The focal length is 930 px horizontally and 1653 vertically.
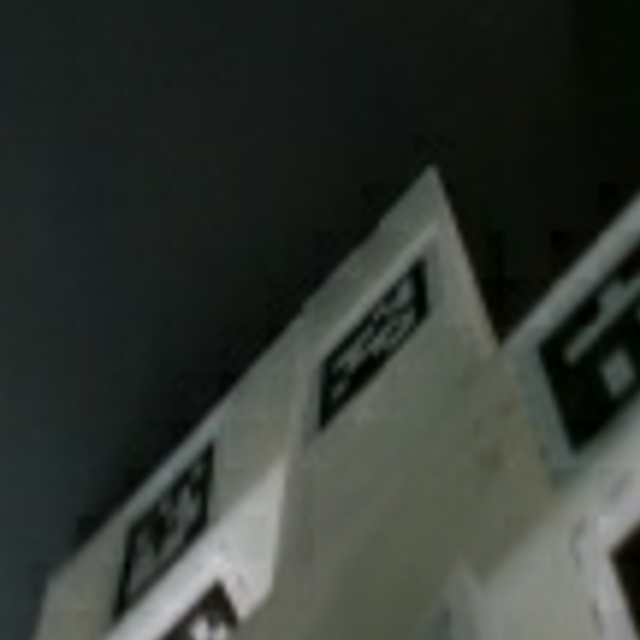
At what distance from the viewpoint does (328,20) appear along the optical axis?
173 millimetres

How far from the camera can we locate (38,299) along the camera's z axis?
0.607 feet

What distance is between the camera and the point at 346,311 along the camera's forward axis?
0.161 m

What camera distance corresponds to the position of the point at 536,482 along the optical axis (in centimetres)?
8.6

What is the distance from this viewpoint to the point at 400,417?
125mm

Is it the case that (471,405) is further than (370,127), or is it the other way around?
(370,127)

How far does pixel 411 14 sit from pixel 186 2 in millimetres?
41

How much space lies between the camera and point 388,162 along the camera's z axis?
6.97 inches

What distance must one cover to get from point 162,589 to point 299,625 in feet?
0.187

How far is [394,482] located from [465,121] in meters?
0.078

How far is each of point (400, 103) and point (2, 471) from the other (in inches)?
3.48

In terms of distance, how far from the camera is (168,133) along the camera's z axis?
0.178 metres

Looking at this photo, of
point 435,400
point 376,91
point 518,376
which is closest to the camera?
point 518,376

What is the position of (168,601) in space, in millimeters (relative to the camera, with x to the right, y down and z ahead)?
(-24, 26, 155)

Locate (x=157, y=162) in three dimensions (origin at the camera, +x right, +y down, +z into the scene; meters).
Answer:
(-0.030, -0.016, 0.179)

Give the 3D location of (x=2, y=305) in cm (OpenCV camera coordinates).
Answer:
(-6.0, -0.1, 18.6)

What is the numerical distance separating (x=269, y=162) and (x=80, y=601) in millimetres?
57

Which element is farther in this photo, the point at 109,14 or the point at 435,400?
the point at 109,14

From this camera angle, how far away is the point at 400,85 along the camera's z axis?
174mm

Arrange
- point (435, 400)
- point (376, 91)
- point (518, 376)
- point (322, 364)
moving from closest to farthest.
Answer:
point (518, 376) → point (435, 400) → point (322, 364) → point (376, 91)

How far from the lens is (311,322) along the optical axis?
171mm

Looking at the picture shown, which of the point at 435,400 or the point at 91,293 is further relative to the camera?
the point at 91,293
